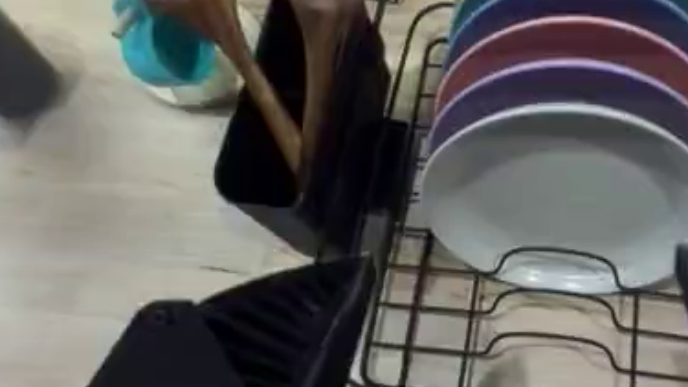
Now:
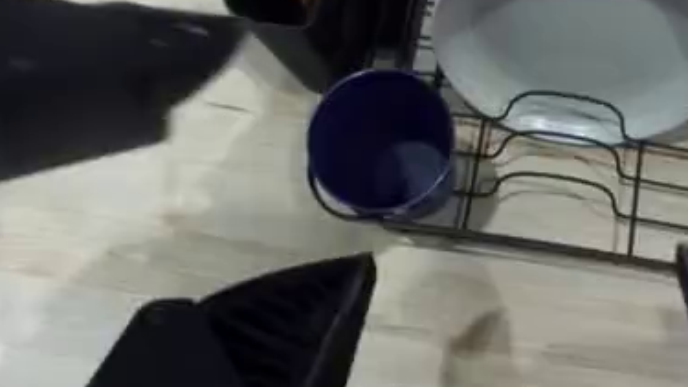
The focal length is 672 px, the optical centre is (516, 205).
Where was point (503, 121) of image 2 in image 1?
[497, 275]
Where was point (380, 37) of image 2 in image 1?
[372, 196]
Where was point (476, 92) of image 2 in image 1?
[468, 249]
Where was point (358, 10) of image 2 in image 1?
[348, 178]
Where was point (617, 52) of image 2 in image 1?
[605, 208]
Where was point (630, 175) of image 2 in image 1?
[627, 326]
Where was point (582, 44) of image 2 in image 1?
[570, 203]
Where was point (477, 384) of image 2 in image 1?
out of view
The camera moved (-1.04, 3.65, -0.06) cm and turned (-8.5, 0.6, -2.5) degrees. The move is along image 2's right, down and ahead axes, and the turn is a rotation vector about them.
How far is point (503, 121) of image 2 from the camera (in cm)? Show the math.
In image 1: (497, 275)
Lens distortion: small
Without the rotation = (497, 275) rotated by (8.5, -0.6, 2.5) degrees = (489, 174)
Shift in y = 174 − 121 = 53 px
Pixels from centre = 174 − 205 = -31 px
Depth = (focal length × move down − pixels from centre × move ahead) / shift = (672 × 3.65 − (-31) × (-0.06)) / 53 = (2452.8 − 1.86) / 53 = 2450.94 / 53 = 46.2 cm
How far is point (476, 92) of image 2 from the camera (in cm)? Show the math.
In image 1: (468, 249)
Lens distortion: small
Without the rotation = (468, 249) rotated by (8.5, -0.6, 2.5) degrees = (461, 147)
Shift in y = 147 − 92 = 55 px
Pixels from centre = 147 − 205 = -58 px
Depth = (focal length × move down − pixels from centre × move ahead) / shift = (672 × 3.65 − (-58) × (-0.06)) / 55 = (2452.8 − 3.48) / 55 = 2449.32 / 55 = 44.5 cm
